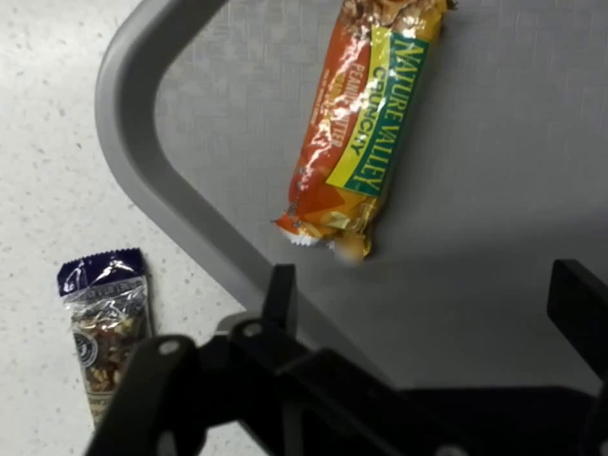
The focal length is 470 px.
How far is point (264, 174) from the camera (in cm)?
22.7
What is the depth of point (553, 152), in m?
0.222
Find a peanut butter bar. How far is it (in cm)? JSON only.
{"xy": [362, 123], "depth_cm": 19.6}
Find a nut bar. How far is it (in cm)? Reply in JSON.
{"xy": [107, 336], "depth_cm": 23.0}
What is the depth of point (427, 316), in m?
0.239
